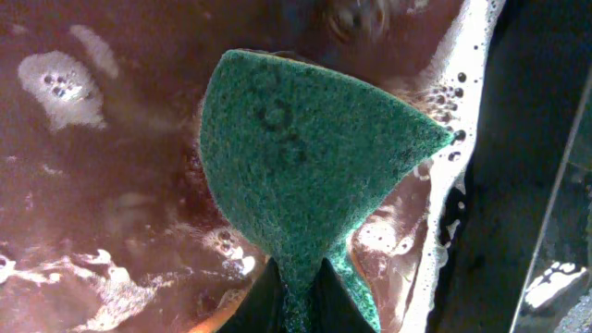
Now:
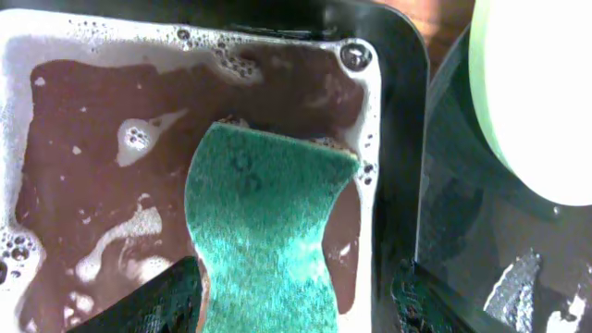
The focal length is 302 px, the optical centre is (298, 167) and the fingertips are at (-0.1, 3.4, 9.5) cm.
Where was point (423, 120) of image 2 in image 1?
[576, 63]
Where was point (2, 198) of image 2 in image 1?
out of view
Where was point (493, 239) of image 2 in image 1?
out of view
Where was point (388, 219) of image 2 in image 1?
[475, 212]
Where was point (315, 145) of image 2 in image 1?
[389, 93]
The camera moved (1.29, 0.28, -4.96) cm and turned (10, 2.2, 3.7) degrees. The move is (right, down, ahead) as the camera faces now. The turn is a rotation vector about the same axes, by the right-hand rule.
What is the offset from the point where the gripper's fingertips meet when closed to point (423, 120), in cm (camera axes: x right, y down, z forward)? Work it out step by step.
In image 1: (576, 63)
Lens distortion: small
Without the rotation = (576, 63) rotated by (-10, -2.2, -3.7) degrees = (538, 106)
Shift in x = 538 - 423 = 115 px
Pixels from centre = 538 - 298 = 240 px
Depth = (focal length * move right - pixels from centre * move ahead) / shift = (302 * 1.29 - 240 * (-4.96)) / 115 = (389.58 - (-1190.4)) / 115 = 1579.98 / 115 = 13.7 cm
Right of the camera = (x - centre x) * depth / focal length = (423 - 298) * 13.7 / 302 = 5.7 cm
Down from the camera = (y - centre y) * depth / focal length = (120 - 167) * 13.7 / 302 = -2.1 cm
From the fingertips = (right, down, depth) - fingertips = (5.7, -2.1, 13.7) - (-0.1, 3.4, 9.5) = (5.8, -5.5, 4.2) cm
Between the fingers? no
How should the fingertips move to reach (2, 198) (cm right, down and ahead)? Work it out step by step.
In image 1: out of view, so can't triangulate
Depth by eye ≈ 12.3 cm
Right of the camera = (x - centre x) * depth / focal length = (2 - 298) * 12.3 / 302 = -12.1 cm
Down from the camera = (y - centre y) * depth / focal length = (198 - 167) * 12.3 / 302 = 1.3 cm
From the fingertips = (right, down, depth) - fingertips = (-12.1, 1.3, 12.3) - (-0.1, 3.4, 9.5) = (-12.0, -2.1, 2.8) cm
Between the fingers? no
